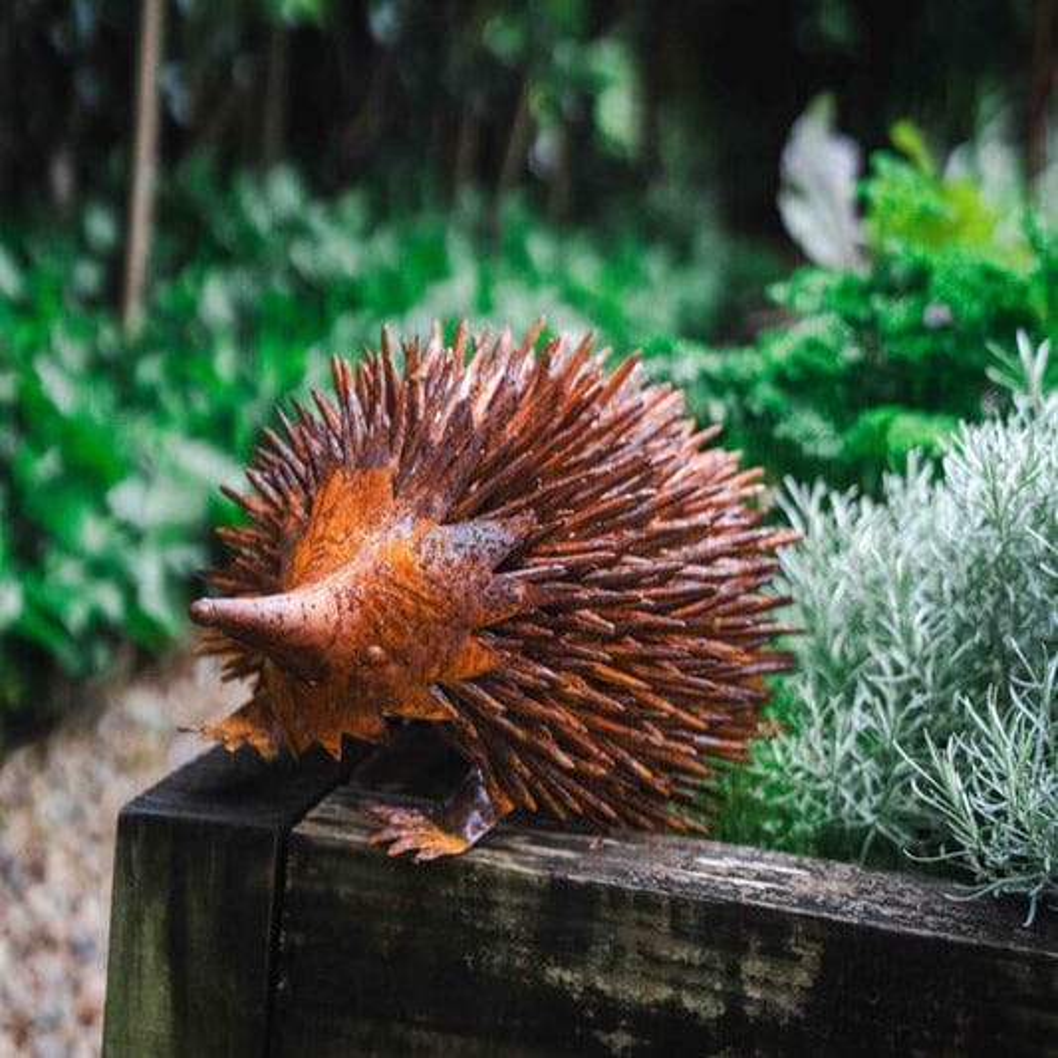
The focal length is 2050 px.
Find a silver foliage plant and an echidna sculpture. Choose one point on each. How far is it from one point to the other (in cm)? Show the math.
Silver foliage plant: pixel (931, 658), depth ≈ 104.9 cm
Echidna sculpture: pixel (501, 582), depth ≈ 92.7 cm
Difference across the image ≈ 22.3 cm
Depth difference = 104.9 - 92.7 = 12.2 cm
Straight-line distance = √(difference across the image² + depth difference²) = √(22.3² + 12.2²) = 25.4 cm
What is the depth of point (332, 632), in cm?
90.3
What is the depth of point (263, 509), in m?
1.007
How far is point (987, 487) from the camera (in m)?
1.015
